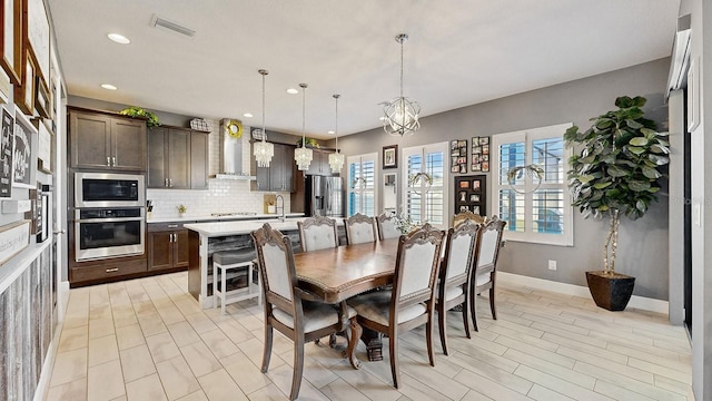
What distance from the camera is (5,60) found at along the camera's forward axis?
113 cm

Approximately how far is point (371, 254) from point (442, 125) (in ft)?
10.8

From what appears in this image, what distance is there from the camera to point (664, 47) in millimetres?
2973

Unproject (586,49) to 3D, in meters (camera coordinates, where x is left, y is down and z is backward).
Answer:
(-2.29, -1.50, -3.02)

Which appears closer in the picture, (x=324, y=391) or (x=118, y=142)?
(x=324, y=391)

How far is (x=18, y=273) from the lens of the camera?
133 cm

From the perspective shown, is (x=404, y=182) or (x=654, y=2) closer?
(x=654, y=2)

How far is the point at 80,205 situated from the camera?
4.05 metres

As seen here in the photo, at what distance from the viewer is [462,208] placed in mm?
4824

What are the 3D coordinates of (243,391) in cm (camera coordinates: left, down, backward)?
(74, 124, -198)

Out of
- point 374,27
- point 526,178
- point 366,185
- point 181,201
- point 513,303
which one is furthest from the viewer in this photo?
point 366,185

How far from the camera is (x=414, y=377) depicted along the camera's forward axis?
2133 mm

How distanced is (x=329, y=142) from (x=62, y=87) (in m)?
4.88

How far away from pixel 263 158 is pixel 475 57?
2640 mm

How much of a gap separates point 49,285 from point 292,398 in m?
2.12

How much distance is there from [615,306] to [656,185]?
136cm

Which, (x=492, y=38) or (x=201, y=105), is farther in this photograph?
(x=201, y=105)

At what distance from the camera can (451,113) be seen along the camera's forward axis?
16.6 ft

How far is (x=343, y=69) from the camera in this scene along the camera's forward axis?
3.48 m

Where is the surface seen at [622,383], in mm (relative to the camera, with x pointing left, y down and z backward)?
(-1813, 1245, -2068)

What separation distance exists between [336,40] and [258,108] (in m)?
2.60

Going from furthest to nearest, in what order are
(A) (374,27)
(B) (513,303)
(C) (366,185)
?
(C) (366,185) → (B) (513,303) → (A) (374,27)

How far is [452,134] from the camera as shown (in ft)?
16.5
